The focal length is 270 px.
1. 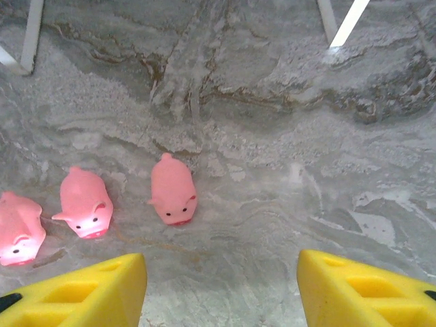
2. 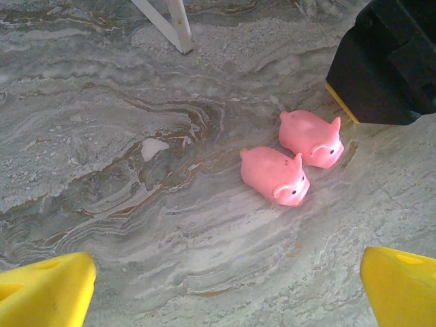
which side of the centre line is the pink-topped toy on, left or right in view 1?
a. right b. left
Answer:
b.
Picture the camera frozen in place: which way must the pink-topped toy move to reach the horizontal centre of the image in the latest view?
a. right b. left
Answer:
b.
